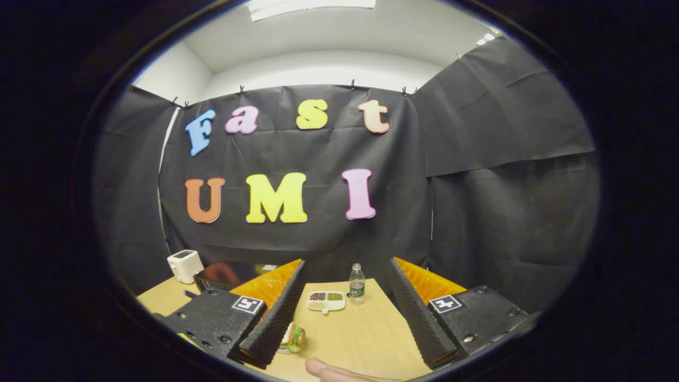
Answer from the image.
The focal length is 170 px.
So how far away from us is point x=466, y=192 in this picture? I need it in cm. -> 67.9 cm.
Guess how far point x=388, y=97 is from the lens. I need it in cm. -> 103.8 cm.
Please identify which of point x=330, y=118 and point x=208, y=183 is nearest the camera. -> Point x=208, y=183.
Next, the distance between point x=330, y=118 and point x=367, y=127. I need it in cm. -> 24.9 cm.
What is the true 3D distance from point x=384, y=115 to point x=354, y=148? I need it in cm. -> 37.1 cm.
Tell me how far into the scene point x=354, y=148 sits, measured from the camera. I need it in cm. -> 98.5 cm.
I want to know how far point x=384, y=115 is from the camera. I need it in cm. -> 102.1 cm.
